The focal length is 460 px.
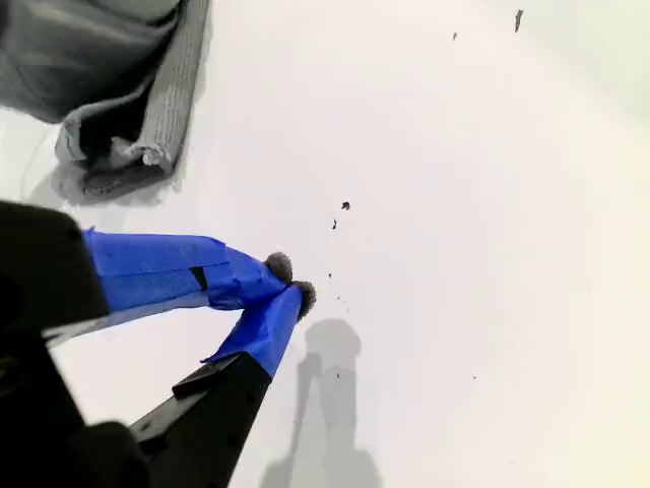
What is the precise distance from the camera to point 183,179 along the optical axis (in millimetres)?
238

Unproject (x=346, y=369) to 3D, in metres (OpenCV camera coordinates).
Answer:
(0.006, 0.039, 0.143)

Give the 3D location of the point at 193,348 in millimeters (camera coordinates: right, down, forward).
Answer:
(-56, 43, 191)

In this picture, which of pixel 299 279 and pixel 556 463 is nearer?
pixel 556 463

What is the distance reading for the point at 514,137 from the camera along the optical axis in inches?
5.42

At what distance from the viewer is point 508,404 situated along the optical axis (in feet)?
0.376

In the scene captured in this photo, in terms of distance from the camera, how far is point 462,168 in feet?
0.474

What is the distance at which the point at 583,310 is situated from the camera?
0.112 metres

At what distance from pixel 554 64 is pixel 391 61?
0.199 ft

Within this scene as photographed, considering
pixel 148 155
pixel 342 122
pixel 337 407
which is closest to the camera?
pixel 337 407

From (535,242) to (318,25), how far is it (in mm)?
146

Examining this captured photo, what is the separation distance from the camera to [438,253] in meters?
0.139

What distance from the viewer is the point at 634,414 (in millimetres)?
100

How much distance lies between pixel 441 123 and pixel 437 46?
33mm

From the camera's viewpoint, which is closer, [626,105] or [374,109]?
[626,105]

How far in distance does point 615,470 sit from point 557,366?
0.079ft

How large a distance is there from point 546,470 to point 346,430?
0.054 m

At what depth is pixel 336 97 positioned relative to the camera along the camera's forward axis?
19.0cm

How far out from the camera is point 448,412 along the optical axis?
12.1cm

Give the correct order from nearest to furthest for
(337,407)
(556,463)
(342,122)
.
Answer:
(556,463), (337,407), (342,122)

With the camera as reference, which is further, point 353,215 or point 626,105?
point 353,215

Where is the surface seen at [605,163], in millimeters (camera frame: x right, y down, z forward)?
(73, -21, 121)

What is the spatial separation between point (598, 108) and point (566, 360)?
69mm
